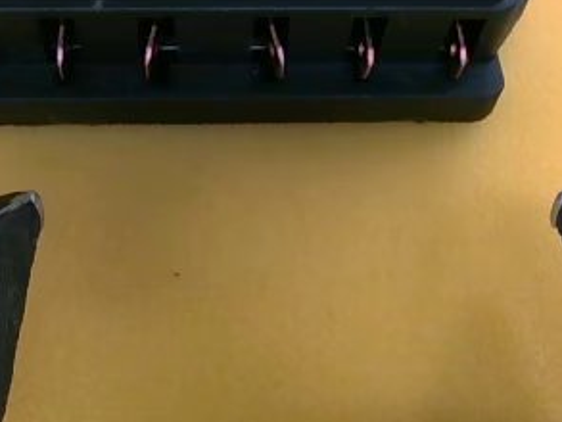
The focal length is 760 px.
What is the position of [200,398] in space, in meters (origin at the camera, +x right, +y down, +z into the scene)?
(-0.011, 0.026, 0.106)

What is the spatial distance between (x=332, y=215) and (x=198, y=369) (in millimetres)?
32

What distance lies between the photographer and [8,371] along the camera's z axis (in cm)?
8.6

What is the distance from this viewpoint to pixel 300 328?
111 mm

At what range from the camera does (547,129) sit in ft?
0.427

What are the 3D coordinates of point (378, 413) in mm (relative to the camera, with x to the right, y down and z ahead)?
(13, 28, 107)

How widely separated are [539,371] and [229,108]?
0.201 ft

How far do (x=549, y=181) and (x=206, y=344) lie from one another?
6.2cm

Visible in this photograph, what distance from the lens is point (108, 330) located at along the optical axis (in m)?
0.109

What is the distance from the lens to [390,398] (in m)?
0.108

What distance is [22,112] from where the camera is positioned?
121 mm

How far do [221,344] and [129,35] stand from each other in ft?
0.163

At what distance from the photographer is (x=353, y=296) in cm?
11.4

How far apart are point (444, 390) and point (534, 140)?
4.6 centimetres

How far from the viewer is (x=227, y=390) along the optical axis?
10.7 centimetres

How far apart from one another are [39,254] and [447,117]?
0.231ft

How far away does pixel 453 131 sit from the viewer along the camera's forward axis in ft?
0.425

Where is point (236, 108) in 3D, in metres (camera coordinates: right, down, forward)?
(-0.007, -0.017, 0.124)
